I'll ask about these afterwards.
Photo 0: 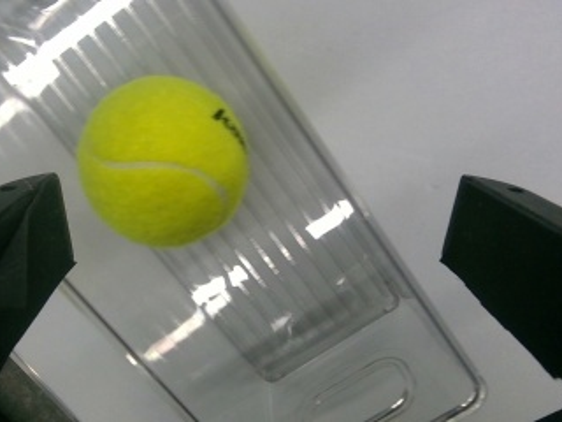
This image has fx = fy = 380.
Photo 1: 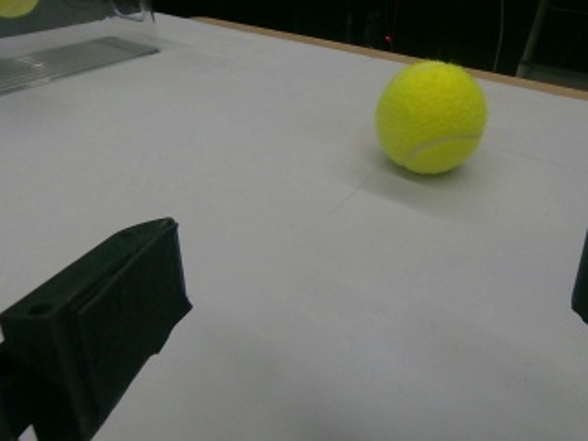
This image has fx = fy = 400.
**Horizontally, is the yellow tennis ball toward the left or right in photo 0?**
Left.

